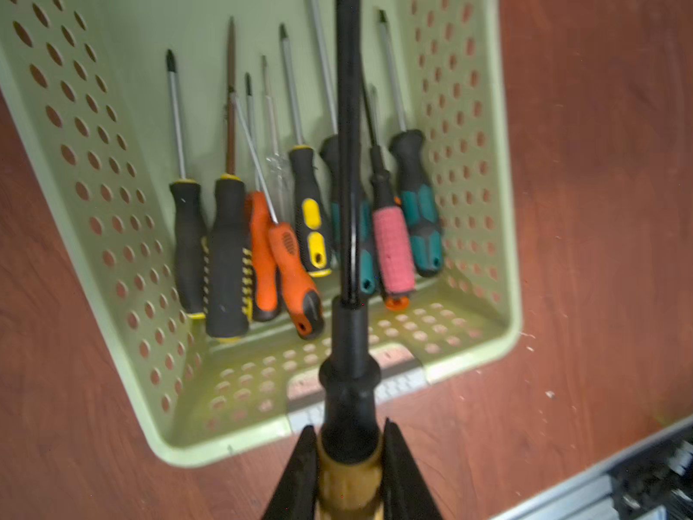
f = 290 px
The range from the camera to the pale green perforated bin at (77, 134) is 0.144 m.
The estimated depth of the spot at pixel (510, 445) from the camera is 0.295 m.
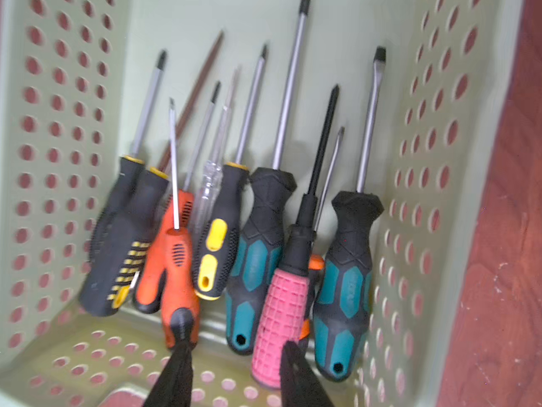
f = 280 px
The range from the camera to the pink handle at (278, 318) is 0.150 m.
The estimated depth of the orange handle at (174, 265) from the camera is 0.173 m.
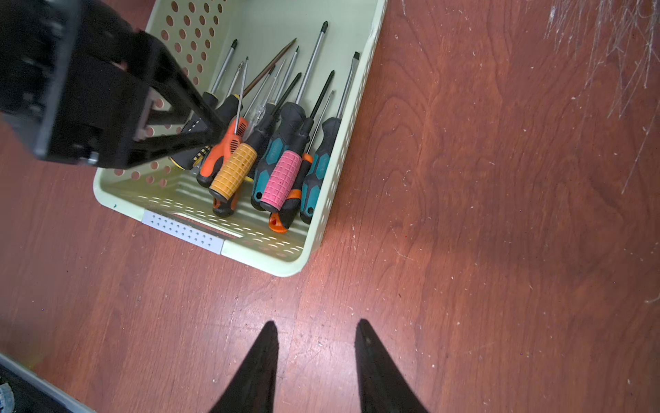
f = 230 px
The range from the camera to the pale green bin at (285, 267) is 0.160 m.
The estimated depth of the spot at pixel (345, 333) from the camera is 0.224 m.
